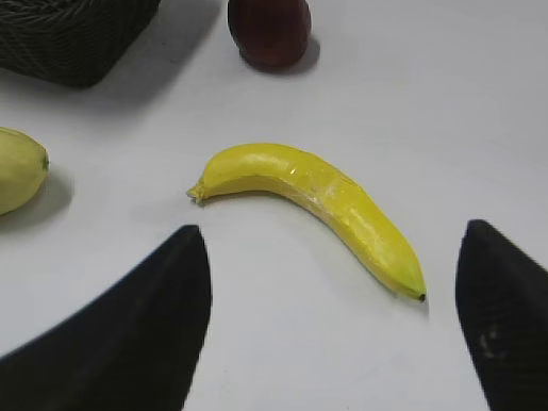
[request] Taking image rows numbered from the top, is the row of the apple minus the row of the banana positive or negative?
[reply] negative
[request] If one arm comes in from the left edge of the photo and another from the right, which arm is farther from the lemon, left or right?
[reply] right
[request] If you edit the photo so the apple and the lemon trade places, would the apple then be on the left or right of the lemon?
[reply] left
